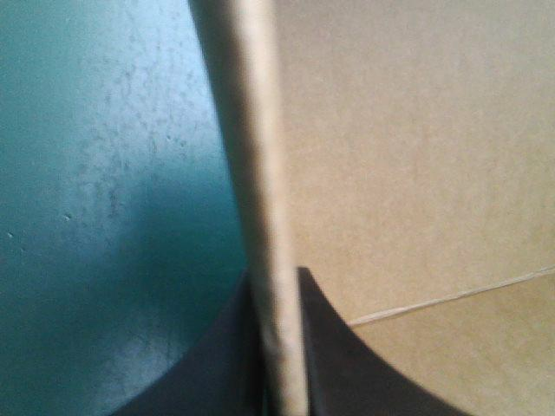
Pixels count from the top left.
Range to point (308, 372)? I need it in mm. 73 millimetres
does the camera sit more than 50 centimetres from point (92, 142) no
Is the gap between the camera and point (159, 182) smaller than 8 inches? no
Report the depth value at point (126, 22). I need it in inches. 11.3 inches
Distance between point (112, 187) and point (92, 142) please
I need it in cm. 3.1 centimetres
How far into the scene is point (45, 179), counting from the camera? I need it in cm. 25.6 centimetres
